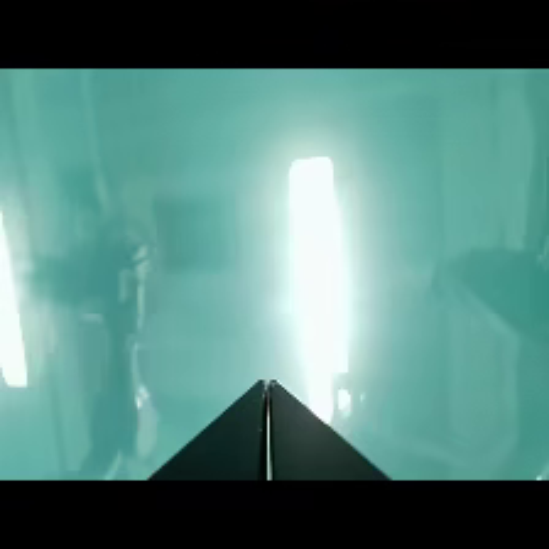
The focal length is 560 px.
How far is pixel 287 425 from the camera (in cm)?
13.0

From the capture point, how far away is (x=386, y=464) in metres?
0.30

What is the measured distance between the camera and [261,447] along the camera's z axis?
13.4cm

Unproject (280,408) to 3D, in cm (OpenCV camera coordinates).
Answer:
(1.1, 2.6, 14.0)

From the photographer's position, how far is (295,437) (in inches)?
4.84

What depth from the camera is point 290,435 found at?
4.89 inches

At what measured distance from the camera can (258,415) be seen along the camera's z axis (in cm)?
13.5

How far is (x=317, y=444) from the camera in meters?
0.12

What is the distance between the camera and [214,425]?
0.13 meters

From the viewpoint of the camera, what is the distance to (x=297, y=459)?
11.3 cm
